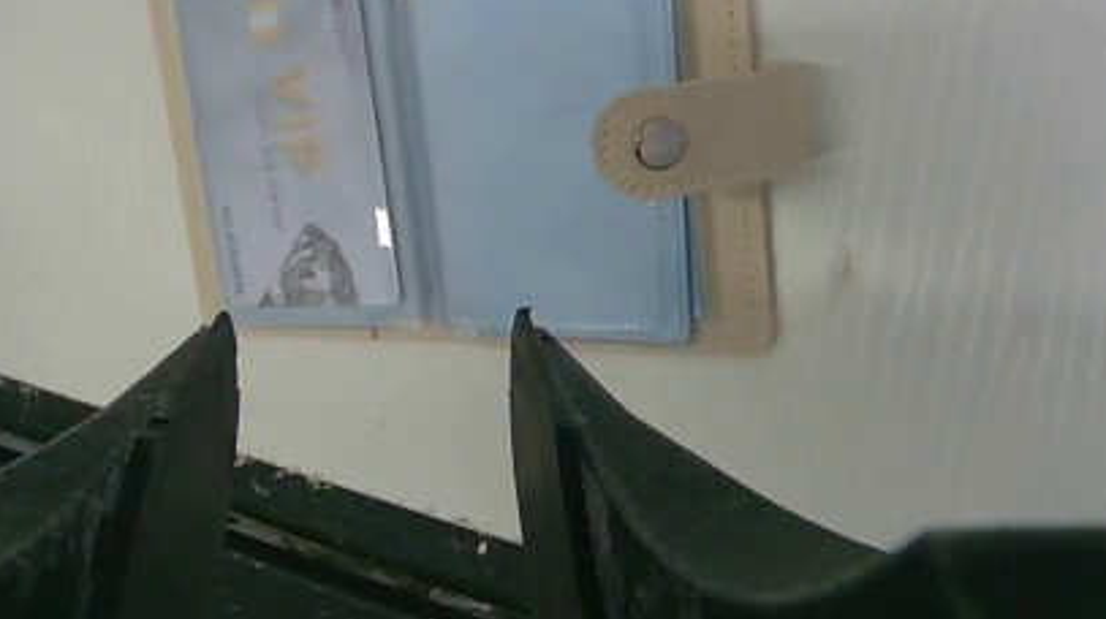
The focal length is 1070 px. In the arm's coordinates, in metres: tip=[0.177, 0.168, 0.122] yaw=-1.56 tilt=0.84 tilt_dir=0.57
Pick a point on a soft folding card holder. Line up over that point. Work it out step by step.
Soft folding card holder: at (447, 123)
Where the gripper would land: (627, 220)
Offset right in the image ~ -0.043 m
Offset up in the image ~ 0.020 m
Image right, in the arm's axes = (cos(yaw), sin(yaw)) = (cos(-1.56), sin(-1.56)) = (0.011, -1.000)
Image up, in the arm's axes = (-sin(yaw), cos(yaw)) = (1.000, 0.011)
Move = offset right * image right + offset up * image up = -0.043 * (0.011, -1.000) + 0.020 * (1.000, 0.011) = (0.020, 0.043) m
Goal = tip + move = (0.177, 0.168) + (0.020, 0.043) = (0.197, 0.211) m
Length of the move = sqrt(0.020**2 + 0.043**2) = 0.047 m
Lined up to begin with (within 0.02 m)? 0.047 >= 0.02, so no
